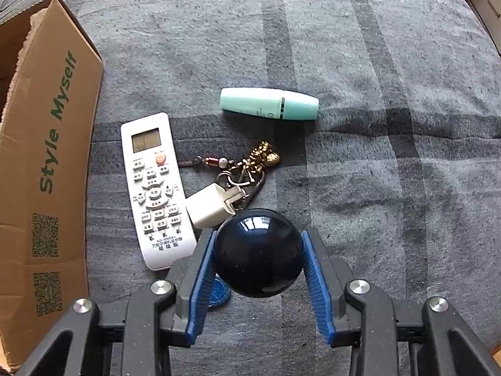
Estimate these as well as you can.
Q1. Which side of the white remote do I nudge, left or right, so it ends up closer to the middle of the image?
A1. Left

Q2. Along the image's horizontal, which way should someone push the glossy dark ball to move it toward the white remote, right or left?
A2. Left

